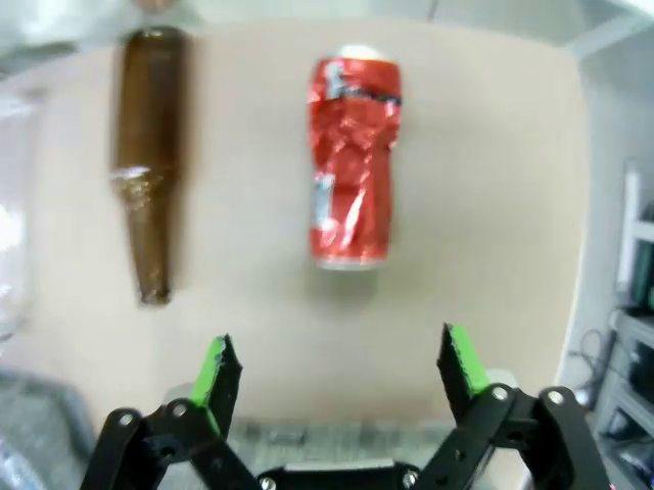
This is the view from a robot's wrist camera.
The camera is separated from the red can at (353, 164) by 21.6 cm.
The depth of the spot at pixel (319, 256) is 22.5 cm.
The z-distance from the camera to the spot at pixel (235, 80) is 25.1 cm.
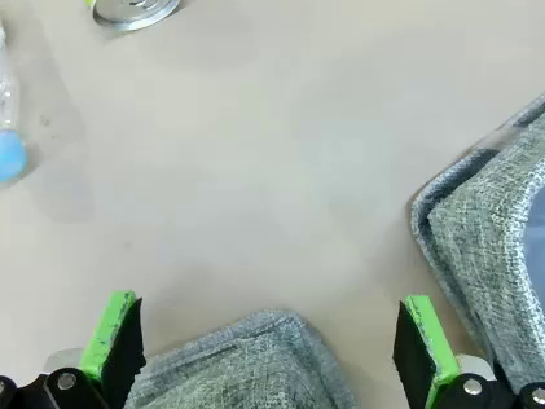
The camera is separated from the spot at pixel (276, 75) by 24.7 cm.
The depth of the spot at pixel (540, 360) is 13.9 cm.
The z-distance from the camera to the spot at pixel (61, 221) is 25.4 cm.
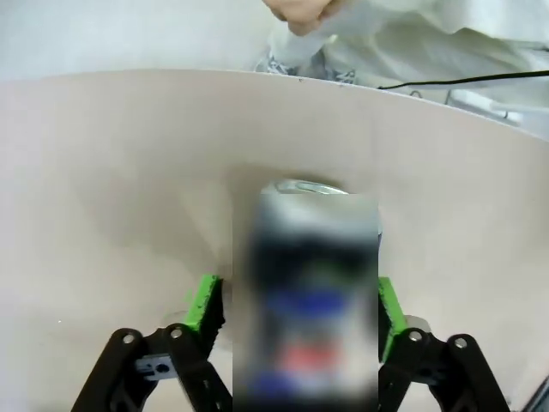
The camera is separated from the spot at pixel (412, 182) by 15.1 cm.
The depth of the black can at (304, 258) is 10.4 cm.
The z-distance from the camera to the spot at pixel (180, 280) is 15.2 cm.
